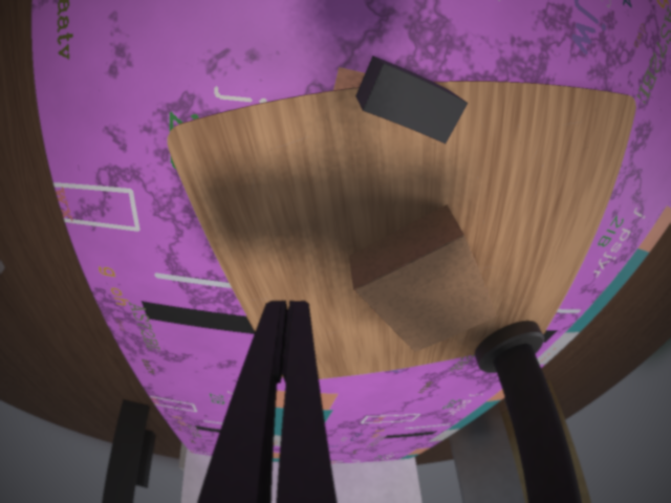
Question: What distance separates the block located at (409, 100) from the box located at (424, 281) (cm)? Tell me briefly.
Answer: approx 12 cm

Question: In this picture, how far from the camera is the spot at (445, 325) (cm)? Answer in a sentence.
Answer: That's 25 cm.

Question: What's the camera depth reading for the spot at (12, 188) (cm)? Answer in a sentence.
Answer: I'd say 75 cm.

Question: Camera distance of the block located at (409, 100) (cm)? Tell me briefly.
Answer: Depth: 13 cm.

